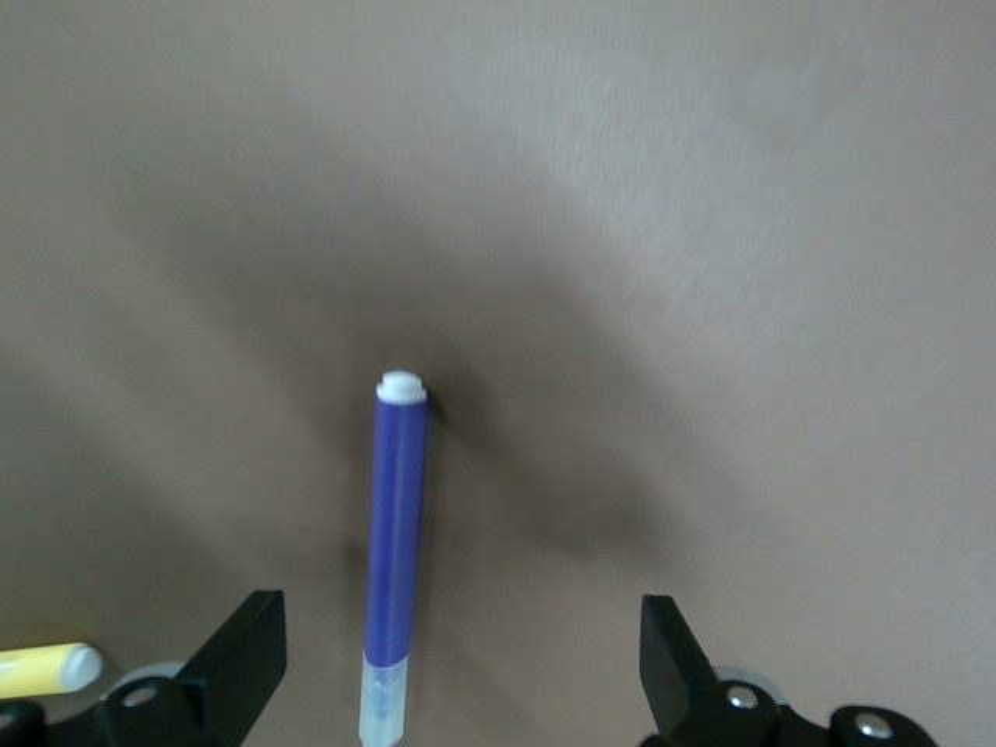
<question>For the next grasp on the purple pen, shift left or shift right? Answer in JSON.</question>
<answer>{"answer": "left"}</answer>
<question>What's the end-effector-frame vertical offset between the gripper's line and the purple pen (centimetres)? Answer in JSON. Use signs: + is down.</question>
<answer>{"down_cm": -0.9}</answer>
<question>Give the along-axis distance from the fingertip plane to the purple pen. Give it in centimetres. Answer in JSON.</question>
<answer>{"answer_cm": 2.5}</answer>
